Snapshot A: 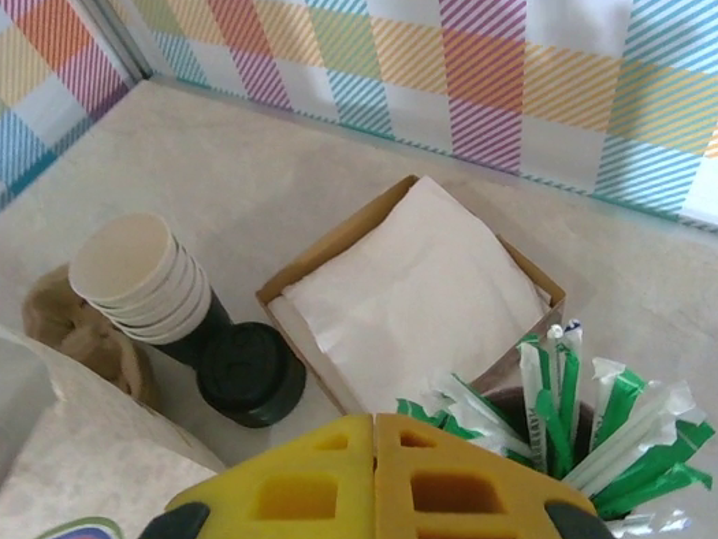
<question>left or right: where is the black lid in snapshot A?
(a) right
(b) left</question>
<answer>b</answer>
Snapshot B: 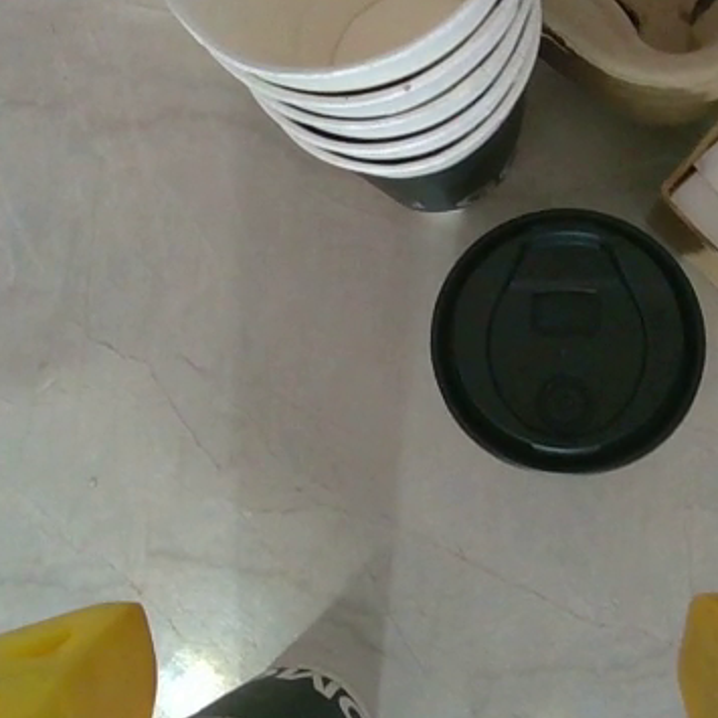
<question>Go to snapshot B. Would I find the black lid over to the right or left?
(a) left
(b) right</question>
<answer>b</answer>
